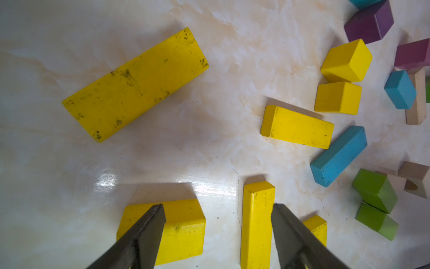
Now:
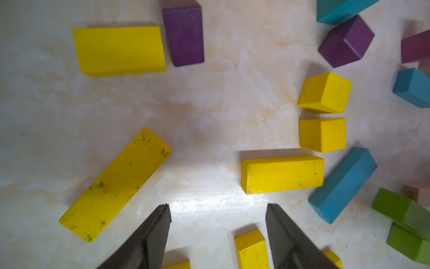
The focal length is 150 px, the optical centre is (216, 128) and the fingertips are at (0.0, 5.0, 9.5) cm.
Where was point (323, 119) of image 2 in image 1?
[345, 82]
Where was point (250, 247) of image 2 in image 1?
[261, 191]
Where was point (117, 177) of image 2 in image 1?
[147, 71]
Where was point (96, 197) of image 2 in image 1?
[117, 87]
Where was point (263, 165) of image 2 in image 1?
[289, 111]
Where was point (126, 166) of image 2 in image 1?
[160, 63]
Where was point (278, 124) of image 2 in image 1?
[302, 82]
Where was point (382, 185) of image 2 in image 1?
[362, 166]
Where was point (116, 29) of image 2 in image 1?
out of view
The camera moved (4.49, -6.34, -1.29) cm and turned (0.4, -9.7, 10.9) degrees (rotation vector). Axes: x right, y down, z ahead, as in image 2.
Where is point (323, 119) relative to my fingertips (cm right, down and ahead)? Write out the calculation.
Same point in image 1: (345, 82)
Lens distortion: small
With the camera's turn undone = (345, 82) rotated by (-0.4, 9.7, -10.9) degrees = (383, 45)
Disparity in y = 45 - 119 = -74 px
Pixels from centre = 45 - 128 = -83 px
Depth = (focal length * move down - pixels from centre * move ahead) / disparity = (150 * (-6.34) - (-83) * (-1.29)) / (-74) = (-951 - 107.07) / (-74) = -1058.07 / (-74) = 14.3 cm
Right of the camera = (x - centre x) * depth / focal length = (323 - 216) * 14.3 / 150 = 10.2 cm
Down from the camera = (y - centre y) * depth / focal length = (119 - 128) * 14.3 / 150 = -0.9 cm
From the fingertips = (right, down, depth) - fingertips = (10.2, -0.9, 14.3) - (0.0, 5.0, 9.5) = (10.2, -5.9, 4.8) cm
Between the fingers? no
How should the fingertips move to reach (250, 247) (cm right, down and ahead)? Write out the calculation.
Same point in image 1: (261, 191)
Lens distortion: small
With the camera's turn undone = (261, 191) rotated by (-0.4, 9.7, -10.9) degrees = (303, 184)
Disparity in y = 184 - 247 = -63 px
Pixels from centre = 184 - 128 = 56 px
Depth = (focal length * move down - pixels from centre * move ahead) / disparity = (150 * (-6.34) - 56 * (-1.29)) / (-63) = (-951 - (-72.24)) / (-63) = -878.76 / (-63) = 13.9 cm
Right of the camera: about 3.1 cm
Down from the camera: about 10.3 cm
From the fingertips = (right, down, depth) - fingertips = (3.1, 10.3, 13.9) - (0.0, 5.0, 9.5) = (3.1, 5.3, 4.4) cm
Between the fingers? no
